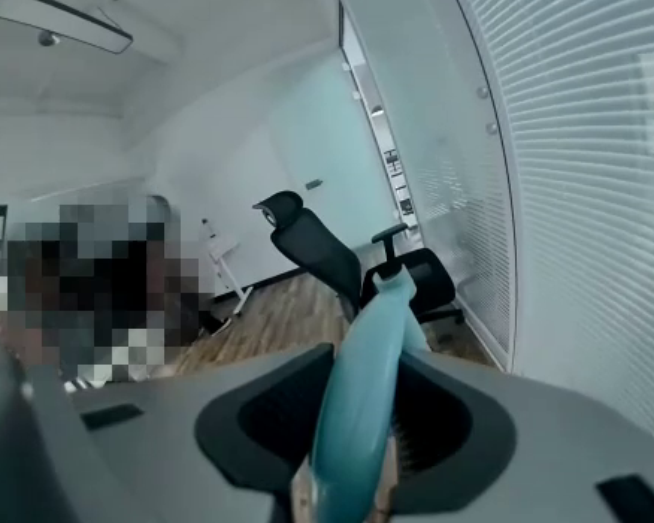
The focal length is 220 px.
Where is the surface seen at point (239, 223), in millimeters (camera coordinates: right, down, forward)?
(-1080, -450, 2710)

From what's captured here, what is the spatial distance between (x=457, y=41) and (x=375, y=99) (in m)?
2.015

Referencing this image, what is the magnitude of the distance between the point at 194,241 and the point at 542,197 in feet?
11.035

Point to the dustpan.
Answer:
(354, 431)

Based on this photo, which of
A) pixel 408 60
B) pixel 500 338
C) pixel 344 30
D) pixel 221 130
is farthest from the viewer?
pixel 221 130

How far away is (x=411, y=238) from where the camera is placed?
2.555 m

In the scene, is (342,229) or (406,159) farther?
(342,229)

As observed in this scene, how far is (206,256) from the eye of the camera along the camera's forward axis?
2.303 meters

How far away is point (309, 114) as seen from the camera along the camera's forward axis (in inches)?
84.84

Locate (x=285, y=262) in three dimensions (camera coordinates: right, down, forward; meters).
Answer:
(-0.520, 0.012, 2.867)

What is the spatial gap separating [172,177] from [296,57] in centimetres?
208.1

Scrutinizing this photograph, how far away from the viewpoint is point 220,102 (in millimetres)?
2176

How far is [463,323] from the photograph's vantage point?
1.234m

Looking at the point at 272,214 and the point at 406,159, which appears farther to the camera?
the point at 406,159

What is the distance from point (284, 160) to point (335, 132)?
647mm

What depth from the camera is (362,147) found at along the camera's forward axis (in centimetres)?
224.4

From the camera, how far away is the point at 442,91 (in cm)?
59.5

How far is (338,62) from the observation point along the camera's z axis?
1.897 meters
